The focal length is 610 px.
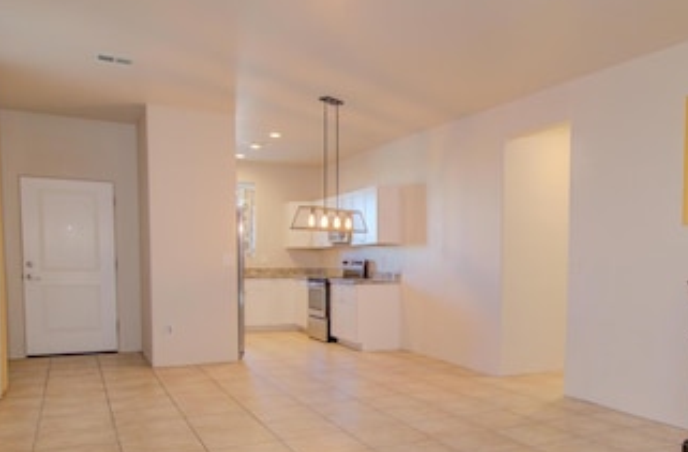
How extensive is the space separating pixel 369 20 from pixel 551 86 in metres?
2.08

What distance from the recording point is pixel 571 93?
209 inches

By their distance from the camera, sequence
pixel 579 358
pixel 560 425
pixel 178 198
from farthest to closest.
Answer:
pixel 178 198
pixel 579 358
pixel 560 425

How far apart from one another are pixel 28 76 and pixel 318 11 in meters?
3.34

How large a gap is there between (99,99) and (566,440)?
5.76 metres

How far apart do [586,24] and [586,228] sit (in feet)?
5.65

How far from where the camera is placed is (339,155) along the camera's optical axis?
988 centimetres

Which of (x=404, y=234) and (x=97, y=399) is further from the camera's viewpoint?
(x=404, y=234)

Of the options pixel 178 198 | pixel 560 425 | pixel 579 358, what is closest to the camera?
pixel 560 425

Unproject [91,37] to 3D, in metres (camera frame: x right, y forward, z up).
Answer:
(-1.78, 5.19, 1.33)

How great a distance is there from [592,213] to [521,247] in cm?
123

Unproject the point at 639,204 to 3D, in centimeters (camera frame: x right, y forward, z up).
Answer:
(231, 451, 18)

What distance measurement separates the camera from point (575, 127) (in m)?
5.24

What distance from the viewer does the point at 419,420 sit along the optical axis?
4.50 metres

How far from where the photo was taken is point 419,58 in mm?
5023

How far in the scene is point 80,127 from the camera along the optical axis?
26.6 feet

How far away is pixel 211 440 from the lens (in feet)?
13.8

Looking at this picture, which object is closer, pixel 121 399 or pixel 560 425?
pixel 560 425

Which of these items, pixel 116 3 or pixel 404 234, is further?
pixel 404 234

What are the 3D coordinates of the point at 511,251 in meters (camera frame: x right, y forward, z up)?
(1.73, 6.09, -0.26)

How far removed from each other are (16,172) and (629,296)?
680 centimetres

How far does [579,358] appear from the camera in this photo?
501 cm

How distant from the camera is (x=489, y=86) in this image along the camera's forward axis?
5626 mm
